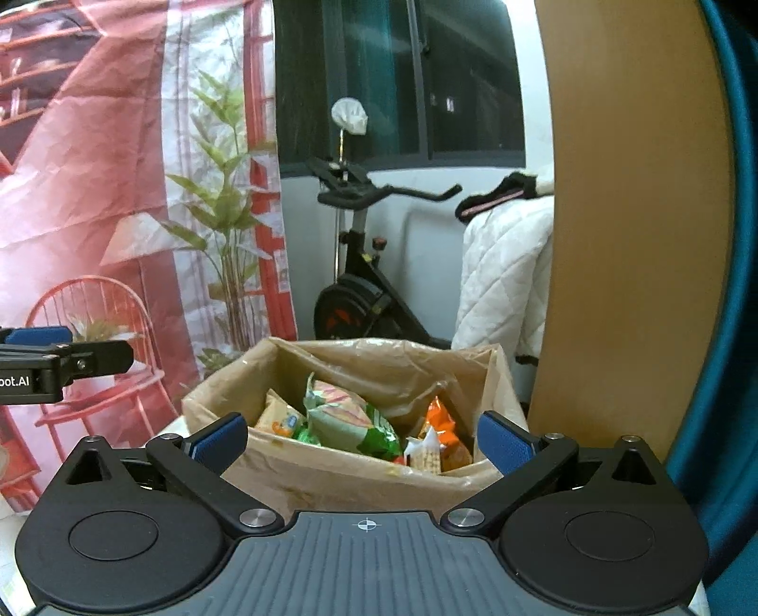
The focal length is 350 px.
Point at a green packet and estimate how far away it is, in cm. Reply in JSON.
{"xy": [340, 418], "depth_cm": 34.5}
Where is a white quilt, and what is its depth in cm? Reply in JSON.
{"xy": [506, 242], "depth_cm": 72.6}
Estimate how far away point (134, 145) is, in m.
0.725
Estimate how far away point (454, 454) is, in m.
0.342
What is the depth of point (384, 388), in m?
0.446
